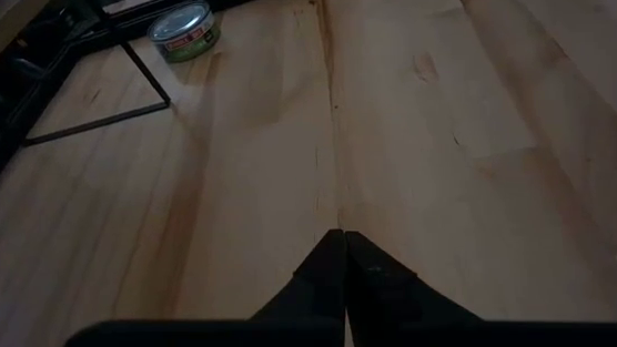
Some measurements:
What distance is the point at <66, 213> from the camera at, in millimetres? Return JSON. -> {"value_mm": 329}
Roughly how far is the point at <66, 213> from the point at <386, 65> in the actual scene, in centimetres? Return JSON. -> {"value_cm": 32.1}
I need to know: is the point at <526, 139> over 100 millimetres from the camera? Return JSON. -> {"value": true}
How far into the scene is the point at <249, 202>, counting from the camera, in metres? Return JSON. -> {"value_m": 0.271}
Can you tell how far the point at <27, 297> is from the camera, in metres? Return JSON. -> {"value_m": 0.276}
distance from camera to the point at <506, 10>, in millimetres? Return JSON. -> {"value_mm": 326}
